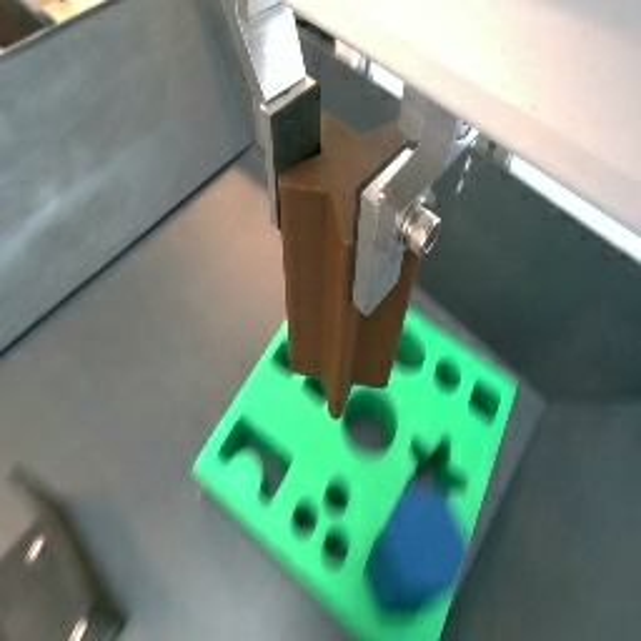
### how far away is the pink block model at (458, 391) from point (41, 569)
can't see any pink block model

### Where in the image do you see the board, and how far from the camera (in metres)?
(261, 446), 0.40 meters

